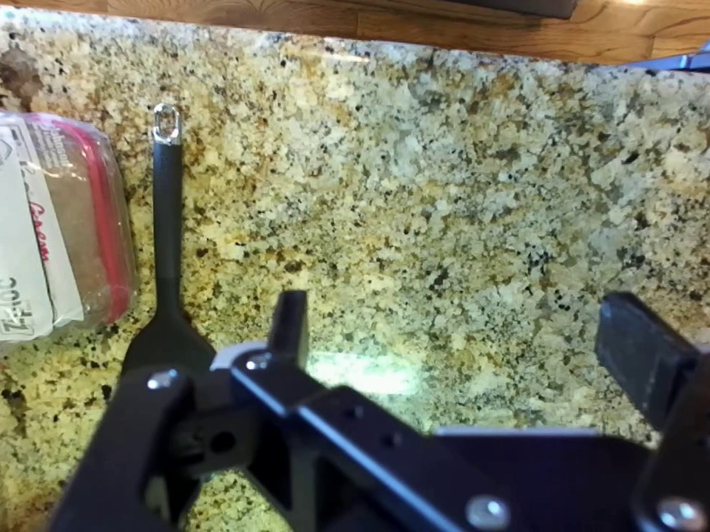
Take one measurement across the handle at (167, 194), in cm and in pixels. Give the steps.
Real size ~ 16.7 cm
Edges: (167, 104), (169, 306)
Size in pixels = sqrt((169 - 167)**2 + (306 - 104)**2) = 202 px
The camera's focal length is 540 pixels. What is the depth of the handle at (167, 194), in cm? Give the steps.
Distance = focal length * real size / size in pixels = 540 * 16.7 / 202 = 44.6 cm
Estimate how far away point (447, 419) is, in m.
0.505
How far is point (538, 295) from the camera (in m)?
0.467
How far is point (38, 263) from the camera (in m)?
0.392
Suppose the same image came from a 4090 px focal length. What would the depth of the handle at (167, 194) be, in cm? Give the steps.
Distance = focal length * real size / size in pixels = 4090 * 16.7 / 202 = 338.1 cm
